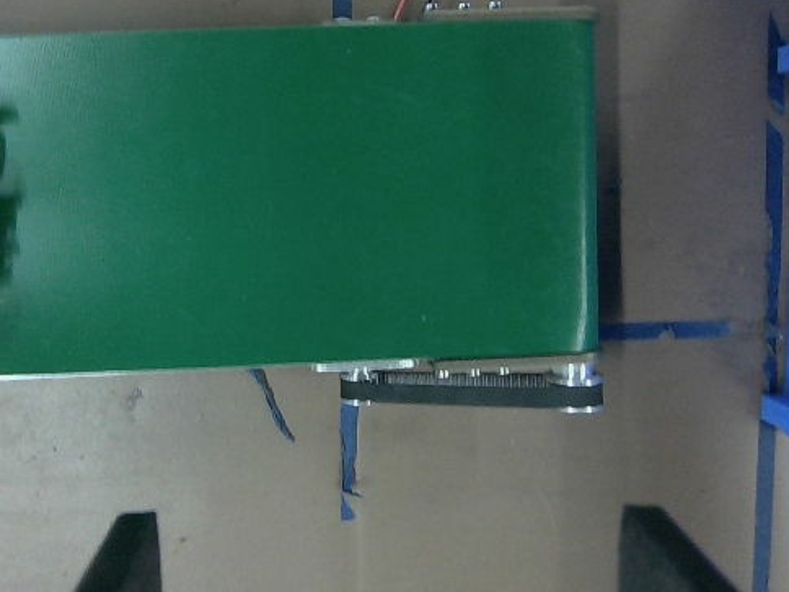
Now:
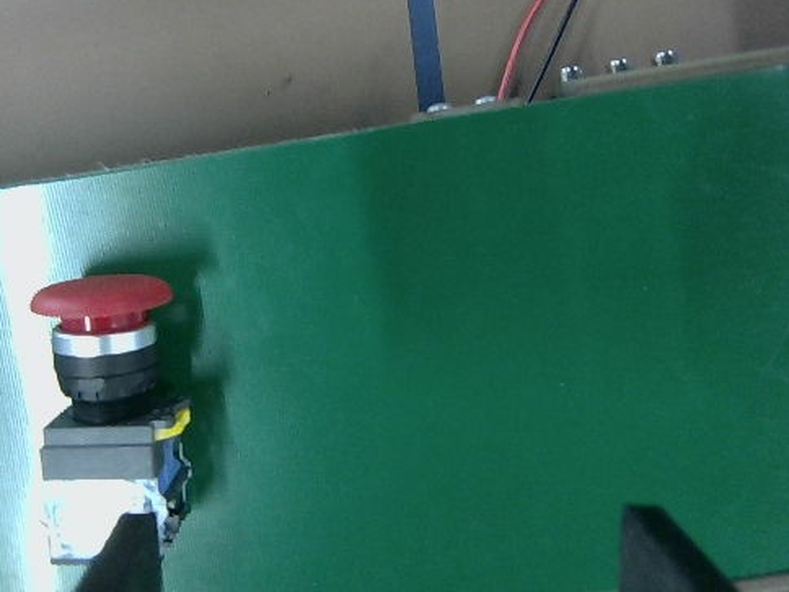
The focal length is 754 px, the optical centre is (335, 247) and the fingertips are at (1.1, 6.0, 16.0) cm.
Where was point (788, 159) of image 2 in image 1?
[565, 84]
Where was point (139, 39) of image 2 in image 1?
out of view
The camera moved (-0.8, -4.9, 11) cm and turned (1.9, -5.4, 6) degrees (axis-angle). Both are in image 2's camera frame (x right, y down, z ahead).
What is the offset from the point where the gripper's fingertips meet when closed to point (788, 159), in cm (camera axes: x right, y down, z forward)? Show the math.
In image 1: (565, 84)
Lens distortion: small
Without the rotation = (565, 84) rotated by (-1.9, 5.4, -6) degrees = (625, 78)
Parallax in x = 625 − 788 = -163 px
Pixels from centre = 625 − 335 = 290 px
Depth = (focal length × move right − pixels from centre × move ahead) ÷ parallax = (754 × (-0.8) − 290 × 11) ÷ (-163) = (-603.2 − 3190) ÷ (-163) = -3793.2 ÷ (-163) = 23.3 cm
Right of the camera = (x − centre x) × depth ÷ focal length = (788 − 335) × 23.3 ÷ 754 = 14.0 cm
Down from the camera = (y − centre y) × depth ÷ focal length = (159 − 247) × 23.3 ÷ 754 = -2.7 cm
From the fingertips = (right, down, depth) − fingertips = (14.0, -2.7, 23.3) − (1.1, 6.0, 16.0) = (12.9, -8.7, 7.3) cm
Between the fingers? no
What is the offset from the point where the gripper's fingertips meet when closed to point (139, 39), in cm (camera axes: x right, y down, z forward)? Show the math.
In image 1: out of view, so can't triangulate
Depth ≈ 30.1 cm
Right of the camera = (x − centre x) × depth ÷ focal length = (139 − 335) × 30.1 ÷ 754 = -7.8 cm
Down from the camera = (y − centre y) × depth ÷ focal length = (39 − 247) × 30.1 ÷ 754 = -8.3 cm
From the fingertips = (right, down, depth) − fingertips = (-7.8, -8.3, 30.1) − (1.1, 6.0, 16.0) = (-8.9, -14.3, 14.1) cm
Between the fingers? no
